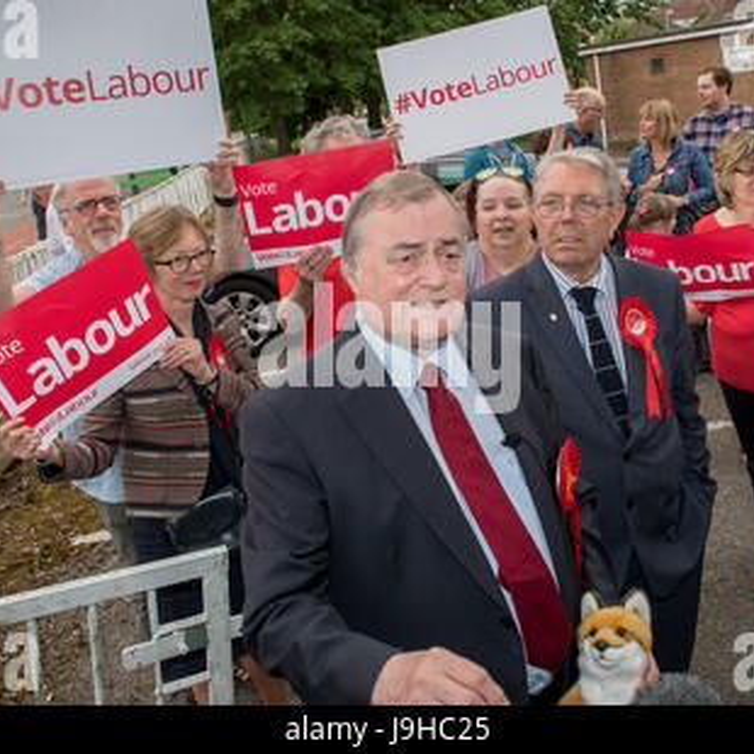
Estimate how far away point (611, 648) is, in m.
1.52
